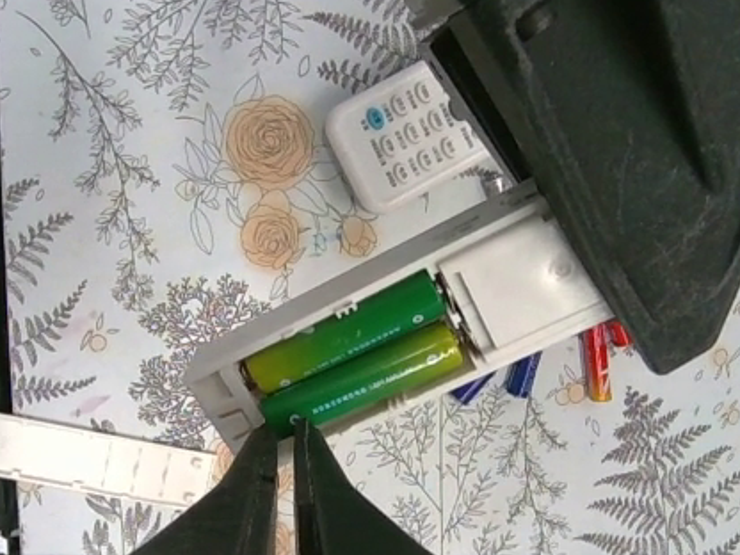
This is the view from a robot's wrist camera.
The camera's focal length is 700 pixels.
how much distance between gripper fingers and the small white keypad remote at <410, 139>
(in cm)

18.4 cm from the fingertips.

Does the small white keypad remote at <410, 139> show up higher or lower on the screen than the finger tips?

The small white keypad remote at <410, 139> is higher in the picture.

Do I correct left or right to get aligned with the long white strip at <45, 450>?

Should be left.

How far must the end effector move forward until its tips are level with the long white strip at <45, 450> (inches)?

About 3.4 in, forward only.

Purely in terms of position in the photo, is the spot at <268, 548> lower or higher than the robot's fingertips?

The spot at <268, 548> is lower in the photo.

